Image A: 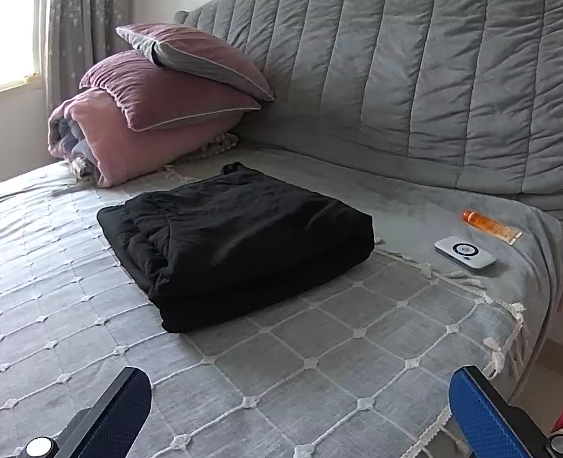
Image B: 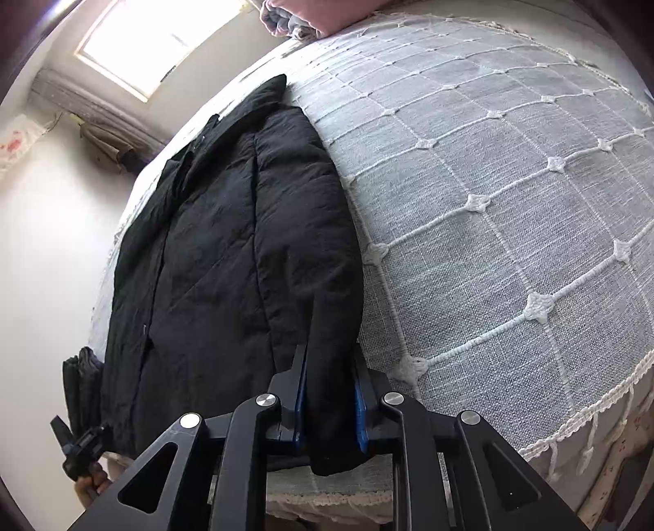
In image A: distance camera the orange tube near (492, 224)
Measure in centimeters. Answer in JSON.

{"value_cm": 58.3}

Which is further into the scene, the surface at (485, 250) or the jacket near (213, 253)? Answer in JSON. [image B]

{"value": "jacket near (213, 253)"}

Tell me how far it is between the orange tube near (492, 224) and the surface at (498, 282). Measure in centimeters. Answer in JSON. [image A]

{"value_cm": 19.5}

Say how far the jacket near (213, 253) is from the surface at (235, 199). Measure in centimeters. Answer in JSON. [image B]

{"value_cm": 6.6}

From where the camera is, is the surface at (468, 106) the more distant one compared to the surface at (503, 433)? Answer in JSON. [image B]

{"value": true}

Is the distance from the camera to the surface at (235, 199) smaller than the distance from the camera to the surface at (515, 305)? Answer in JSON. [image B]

{"value": false}

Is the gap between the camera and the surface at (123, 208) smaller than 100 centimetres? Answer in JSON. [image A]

{"value": true}

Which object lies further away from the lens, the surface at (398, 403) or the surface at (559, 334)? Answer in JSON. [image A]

{"value": "surface at (559, 334)"}

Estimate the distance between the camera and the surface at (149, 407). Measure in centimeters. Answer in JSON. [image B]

{"value_cm": 19.1}

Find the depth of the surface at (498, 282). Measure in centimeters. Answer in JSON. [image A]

{"value_cm": 43.1}

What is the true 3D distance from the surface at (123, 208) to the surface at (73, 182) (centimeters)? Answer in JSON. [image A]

{"value_cm": 69.5}

